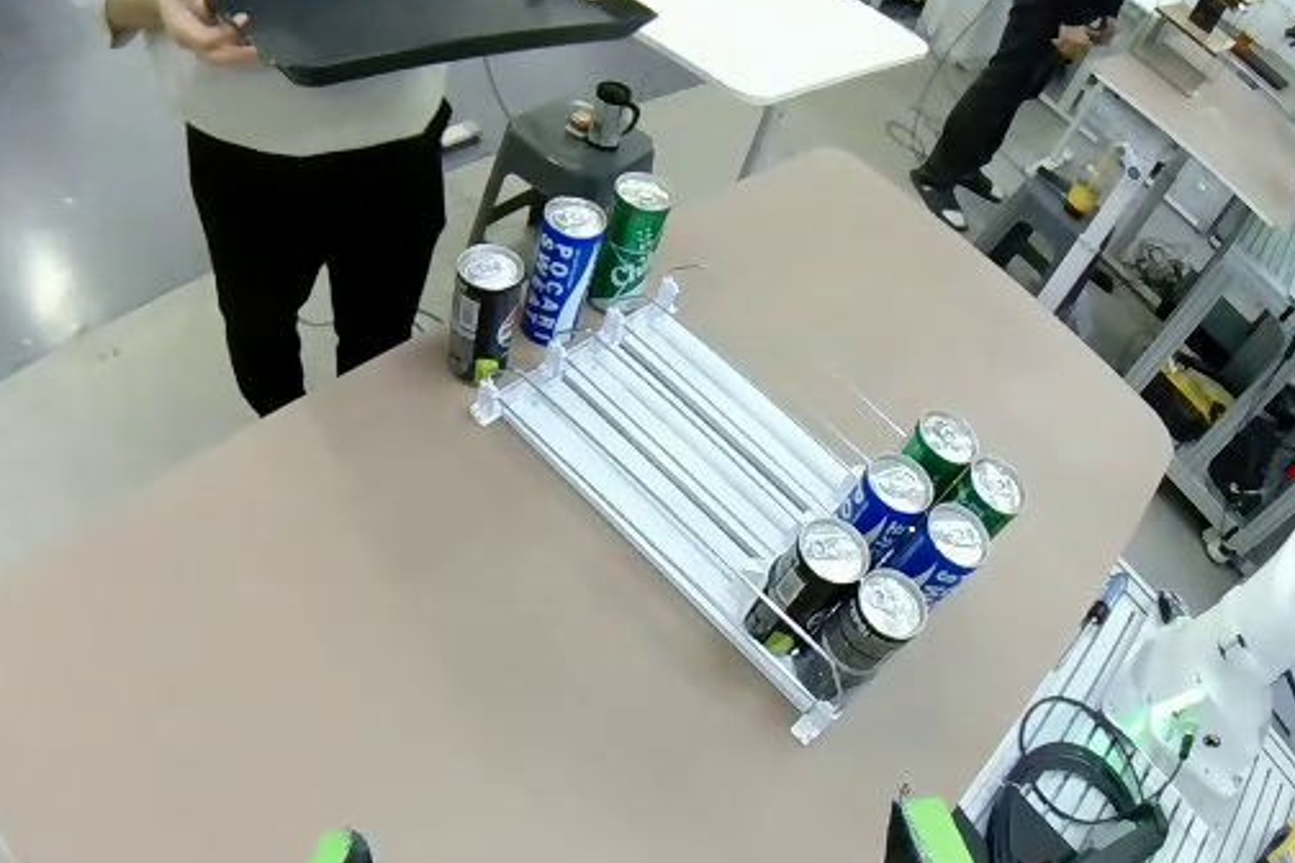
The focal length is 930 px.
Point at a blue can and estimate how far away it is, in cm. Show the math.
Pixel: (892, 491)
Opposite edges: (858, 530), (920, 468)
Size in pixels = sqrt((920 - 858)^2 + (530 - 468)^2) = 88 px
Actual size: about 6.3 cm
Depth = focal length * actual size / size in pixels = 930 * 6.3 / 88 = 66.6 cm
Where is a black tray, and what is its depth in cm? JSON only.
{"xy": [368, 8], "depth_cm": 70.6}
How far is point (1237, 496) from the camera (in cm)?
212.3
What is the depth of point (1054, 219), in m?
2.21
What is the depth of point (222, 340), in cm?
188.5
